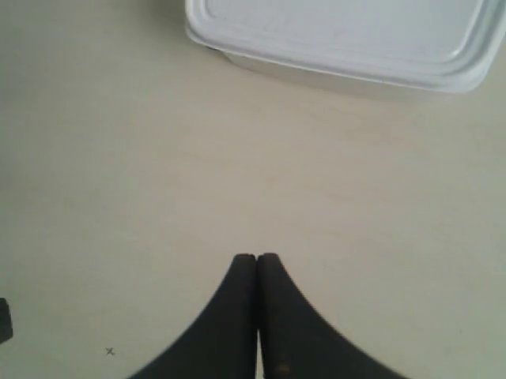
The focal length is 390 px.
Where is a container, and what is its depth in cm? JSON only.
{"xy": [340, 35], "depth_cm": 23.4}
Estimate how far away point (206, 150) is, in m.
0.33
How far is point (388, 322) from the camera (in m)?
0.27
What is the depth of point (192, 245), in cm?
32.4
